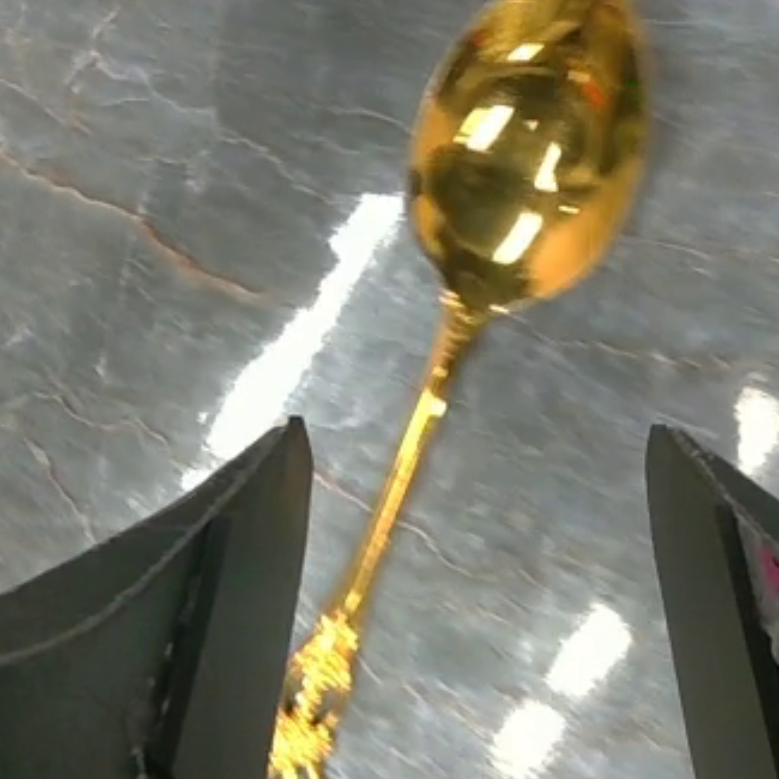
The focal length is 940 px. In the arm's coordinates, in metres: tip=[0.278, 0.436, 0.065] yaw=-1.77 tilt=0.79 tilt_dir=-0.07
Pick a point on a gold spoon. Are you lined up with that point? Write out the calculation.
Gold spoon: at (533, 113)
Spot straight below the gripper: (509, 400)
Offset right in the image ≈ 0.009 m
Offset up in the image ≈ 0.054 m
Image right, in the arm's axes = (cos(yaw), sin(yaw)) = (cos(-1.77), sin(-1.77)) = (-0.198, -0.980)
Image up, in the arm's axes = (-sin(yaw), cos(yaw)) = (0.980, -0.198)
Move = offset right · image right + offset up · image up = 0.009 · (-0.198, -0.980) + 0.054 · (0.980, -0.198) = (0.051, -0.020) m
New position = tip + move = (0.278, 0.436) + (0.051, -0.020) = (0.329, 0.416) m
Length of the move = √(0.051² + (-0.020)²) = 0.055 m
Lined up (within 0.02 m)? 0.055 ≥ 0.02, so no
